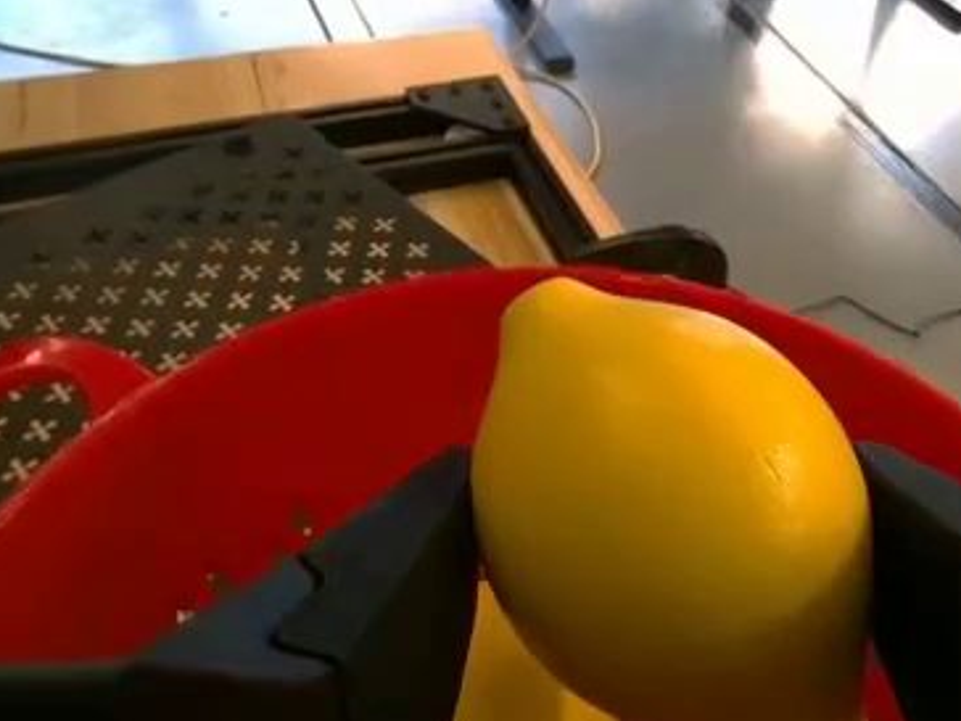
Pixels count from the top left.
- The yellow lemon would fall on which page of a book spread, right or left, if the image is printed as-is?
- right
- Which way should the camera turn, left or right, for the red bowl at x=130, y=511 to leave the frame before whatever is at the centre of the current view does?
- right
